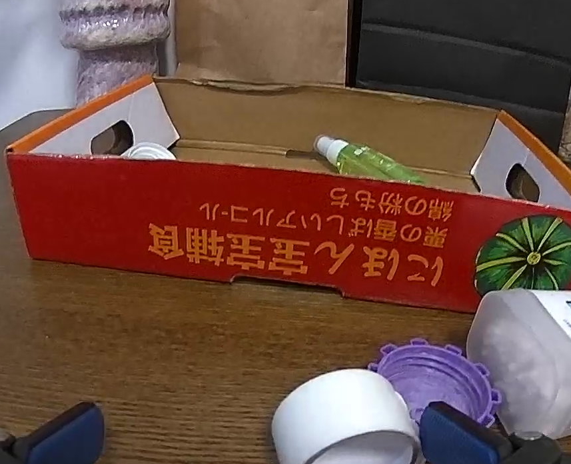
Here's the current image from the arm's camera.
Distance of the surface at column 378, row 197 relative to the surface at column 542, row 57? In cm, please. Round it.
roughly 40 cm
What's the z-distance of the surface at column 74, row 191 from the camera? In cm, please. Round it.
Roughly 25 cm from the viewpoint.
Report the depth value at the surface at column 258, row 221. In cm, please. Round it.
The camera is 24 cm from the surface at column 258, row 221.
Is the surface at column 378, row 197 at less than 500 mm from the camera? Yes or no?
Yes.
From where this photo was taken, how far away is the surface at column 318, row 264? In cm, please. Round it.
It's about 25 cm away.
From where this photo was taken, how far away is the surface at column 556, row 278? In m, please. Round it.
0.24 m, roughly.
